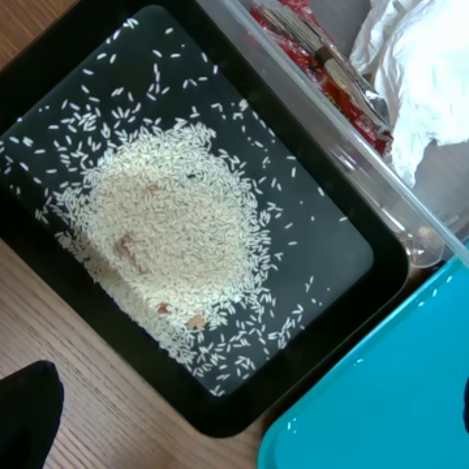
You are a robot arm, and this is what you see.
In the picture from the camera on the wrist, what's the up/down difference between the black tray seen at 11,95 and the gripper's direction line? Answer in a sentence. Answer: Viewed through the wrist-mounted camera, the black tray seen at 11,95 is displaced vertically from the gripper's boresight by 1.3 inches up.
Is the black tray seen at 11,95 right of the gripper or left of it? Answer in a sentence. Answer: To grasp the black tray seen at 11,95, the jaws have to slide left.
How much reach is still needed along the approach axis to get level with the black tray seen at 11,95? Answer in a sentence. Answer: The gripper's remaining advance to be level with the black tray seen at 11,95 is 8.5 inches.
